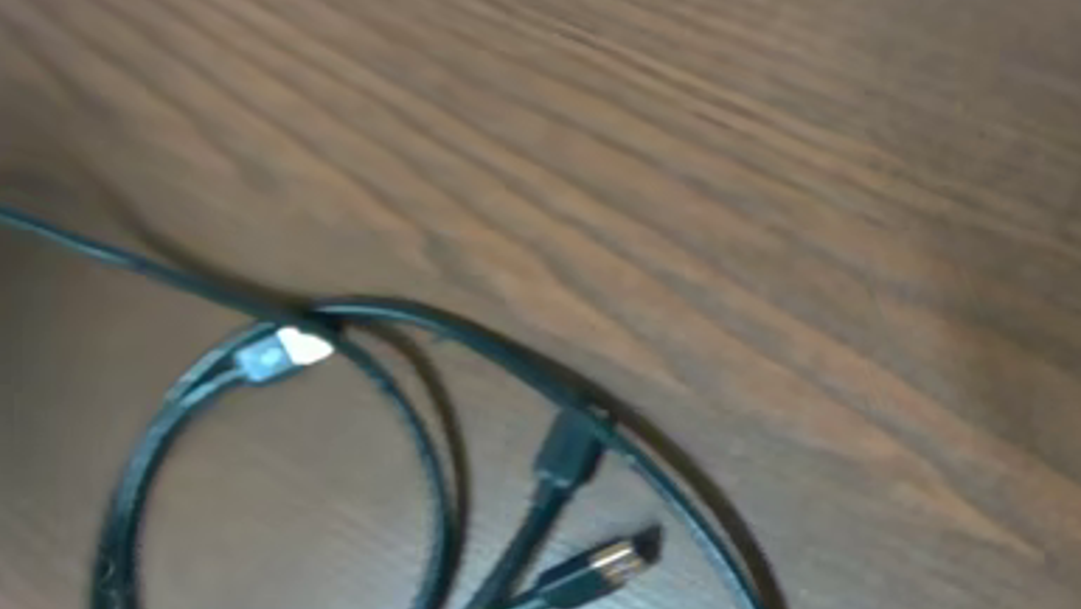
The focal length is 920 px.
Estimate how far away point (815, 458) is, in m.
0.261
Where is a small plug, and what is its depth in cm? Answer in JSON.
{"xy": [588, 576], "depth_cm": 26.8}
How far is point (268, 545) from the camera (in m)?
0.296
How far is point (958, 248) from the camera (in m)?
0.261
